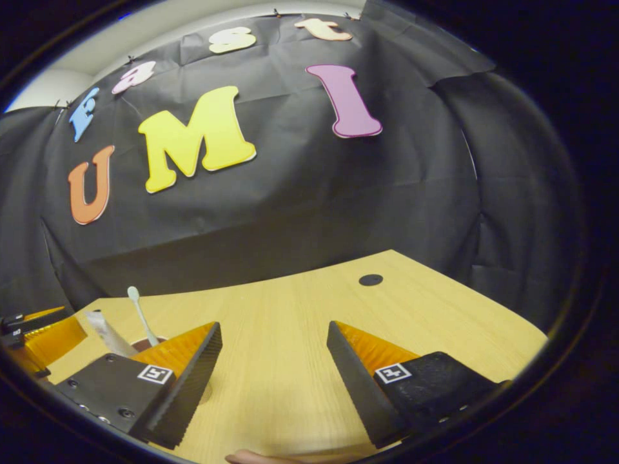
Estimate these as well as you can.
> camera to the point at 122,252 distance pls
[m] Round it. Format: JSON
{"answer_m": 0.45}
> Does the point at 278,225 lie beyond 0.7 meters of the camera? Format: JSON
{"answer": false}
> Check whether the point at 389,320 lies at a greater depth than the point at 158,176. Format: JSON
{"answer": false}
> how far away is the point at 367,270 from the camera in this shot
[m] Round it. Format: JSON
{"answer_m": 0.47}
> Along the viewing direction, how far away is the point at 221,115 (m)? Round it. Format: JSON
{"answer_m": 0.46}
